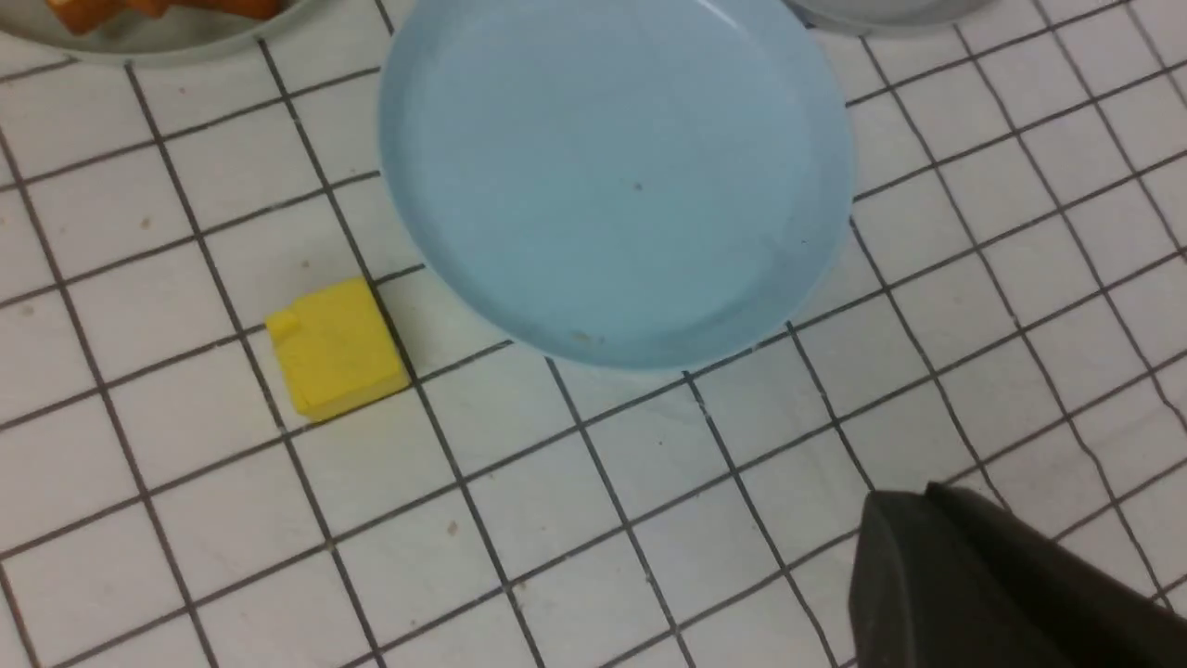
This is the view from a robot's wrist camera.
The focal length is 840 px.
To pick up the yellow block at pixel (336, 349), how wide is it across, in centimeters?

3.6cm, roughly.

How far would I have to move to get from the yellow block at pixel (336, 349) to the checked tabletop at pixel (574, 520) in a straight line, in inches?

Around 4.2in.

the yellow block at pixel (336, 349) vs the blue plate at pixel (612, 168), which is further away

The blue plate.

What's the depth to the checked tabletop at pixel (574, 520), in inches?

Looks like 12.3in.

